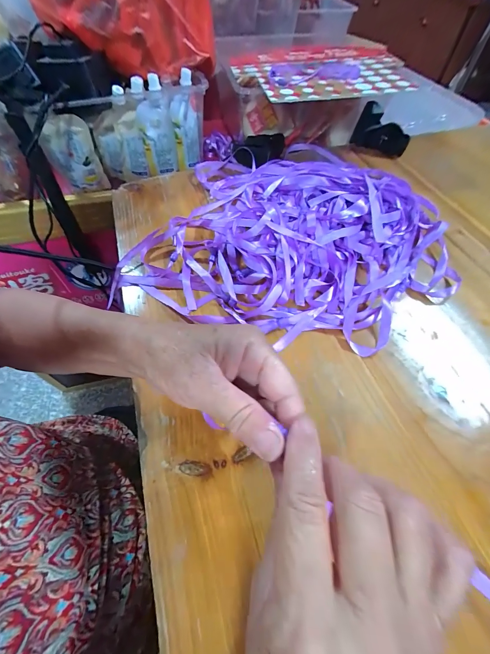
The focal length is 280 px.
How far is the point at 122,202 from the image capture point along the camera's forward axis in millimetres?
442

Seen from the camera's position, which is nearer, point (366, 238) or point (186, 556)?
point (186, 556)

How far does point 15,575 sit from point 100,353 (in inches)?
6.10

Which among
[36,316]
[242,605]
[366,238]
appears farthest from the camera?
[366,238]

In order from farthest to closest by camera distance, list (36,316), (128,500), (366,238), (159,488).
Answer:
(366,238) > (128,500) > (36,316) > (159,488)

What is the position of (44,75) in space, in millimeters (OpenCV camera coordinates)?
(-285, -357, 397)

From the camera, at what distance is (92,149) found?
1.501 feet

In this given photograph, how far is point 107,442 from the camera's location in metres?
0.357

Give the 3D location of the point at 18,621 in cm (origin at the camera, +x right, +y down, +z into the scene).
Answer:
(-14.4, 18.8, 17.9)

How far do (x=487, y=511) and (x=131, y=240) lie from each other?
468mm

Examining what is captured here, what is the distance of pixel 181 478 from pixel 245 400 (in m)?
0.119

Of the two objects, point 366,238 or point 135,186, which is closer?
point 366,238

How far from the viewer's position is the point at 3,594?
0.178m

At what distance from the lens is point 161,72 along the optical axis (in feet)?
1.492

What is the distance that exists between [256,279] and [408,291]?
17.9cm

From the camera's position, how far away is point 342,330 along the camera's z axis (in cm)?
29.7

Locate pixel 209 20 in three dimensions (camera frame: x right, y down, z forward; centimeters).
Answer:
(-5.5, -47.7, 43.6)

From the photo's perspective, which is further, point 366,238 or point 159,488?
point 366,238

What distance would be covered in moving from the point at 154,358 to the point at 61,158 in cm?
48.6

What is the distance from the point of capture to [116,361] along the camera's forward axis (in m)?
0.211

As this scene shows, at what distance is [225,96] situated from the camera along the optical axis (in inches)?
24.28

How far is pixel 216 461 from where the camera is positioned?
0.234m

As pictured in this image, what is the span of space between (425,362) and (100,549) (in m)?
0.352
